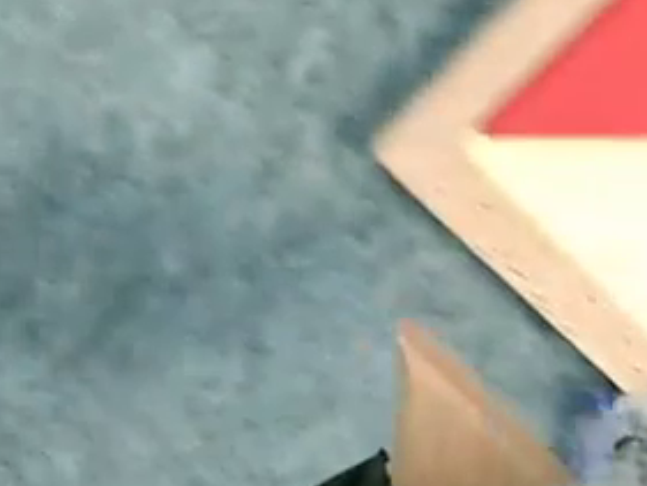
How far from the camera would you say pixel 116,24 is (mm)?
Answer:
175 millimetres from the camera.
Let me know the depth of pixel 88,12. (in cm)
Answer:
Pixel 88,12 sits about 17.5 centimetres away.
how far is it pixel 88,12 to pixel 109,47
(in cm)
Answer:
About 0.6 centimetres.
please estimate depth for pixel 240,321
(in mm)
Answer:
Roughly 192 millimetres.
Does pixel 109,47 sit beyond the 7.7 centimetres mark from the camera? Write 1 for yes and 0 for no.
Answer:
1
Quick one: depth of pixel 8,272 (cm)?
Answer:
The camera is 19.5 centimetres from pixel 8,272.
